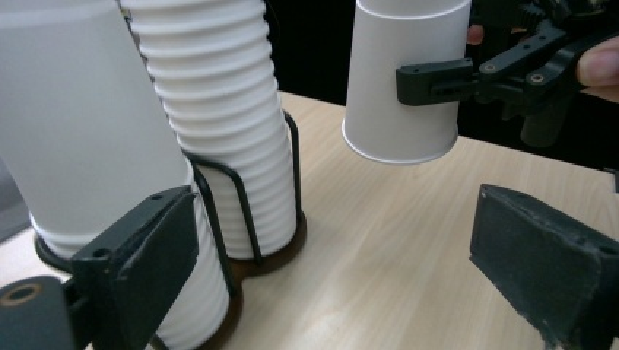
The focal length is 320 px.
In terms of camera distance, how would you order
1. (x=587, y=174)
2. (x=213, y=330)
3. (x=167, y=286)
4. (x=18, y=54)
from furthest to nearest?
(x=587, y=174) → (x=213, y=330) → (x=18, y=54) → (x=167, y=286)

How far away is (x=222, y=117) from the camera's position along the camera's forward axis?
8.36 inches

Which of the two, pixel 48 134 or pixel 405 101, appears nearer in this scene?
pixel 48 134

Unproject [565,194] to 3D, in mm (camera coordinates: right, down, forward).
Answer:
(292, 22, 358)

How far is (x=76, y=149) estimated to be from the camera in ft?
0.443

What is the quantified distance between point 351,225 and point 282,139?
0.138 m

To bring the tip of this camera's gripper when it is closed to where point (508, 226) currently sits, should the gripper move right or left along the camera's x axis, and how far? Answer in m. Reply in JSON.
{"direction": "right", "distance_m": 0.040}

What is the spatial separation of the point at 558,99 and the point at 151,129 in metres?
0.214

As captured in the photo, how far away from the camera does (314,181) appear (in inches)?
15.78

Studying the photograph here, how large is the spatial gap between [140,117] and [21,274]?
0.960 ft

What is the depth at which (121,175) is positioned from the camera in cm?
15.1

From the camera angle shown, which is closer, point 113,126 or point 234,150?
point 113,126

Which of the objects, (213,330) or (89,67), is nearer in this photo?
(89,67)

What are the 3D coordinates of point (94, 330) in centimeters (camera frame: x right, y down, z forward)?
(-4.1, 3.0, 6.0)

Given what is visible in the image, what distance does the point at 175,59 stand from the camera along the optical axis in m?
0.193

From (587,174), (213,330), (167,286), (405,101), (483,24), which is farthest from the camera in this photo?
(587,174)

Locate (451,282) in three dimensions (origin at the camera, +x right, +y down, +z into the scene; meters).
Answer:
(0.128, 0.096, 0.283)

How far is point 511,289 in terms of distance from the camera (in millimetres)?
79

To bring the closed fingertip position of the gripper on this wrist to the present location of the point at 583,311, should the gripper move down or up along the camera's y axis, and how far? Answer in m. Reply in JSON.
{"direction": "down", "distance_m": 0.019}

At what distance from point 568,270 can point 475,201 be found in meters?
0.323

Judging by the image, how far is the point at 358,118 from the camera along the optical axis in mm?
215

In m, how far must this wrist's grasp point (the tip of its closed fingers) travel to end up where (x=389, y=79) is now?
0.106

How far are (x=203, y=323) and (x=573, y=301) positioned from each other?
0.234 m

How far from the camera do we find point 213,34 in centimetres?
18.9

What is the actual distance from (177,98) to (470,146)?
1.259 ft

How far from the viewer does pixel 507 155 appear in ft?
1.371

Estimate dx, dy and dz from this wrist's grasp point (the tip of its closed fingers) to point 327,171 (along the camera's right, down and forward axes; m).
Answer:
(0.014, -0.013, 0.301)
